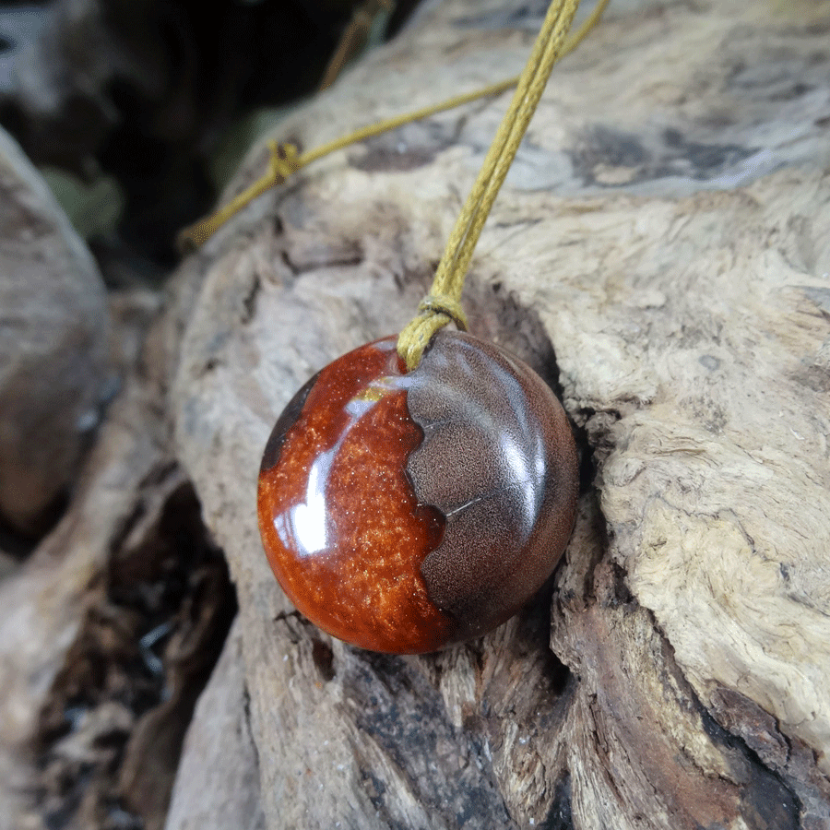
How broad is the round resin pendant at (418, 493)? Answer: approximately 3.5 centimeters
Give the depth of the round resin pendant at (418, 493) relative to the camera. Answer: approximately 10.1 centimeters
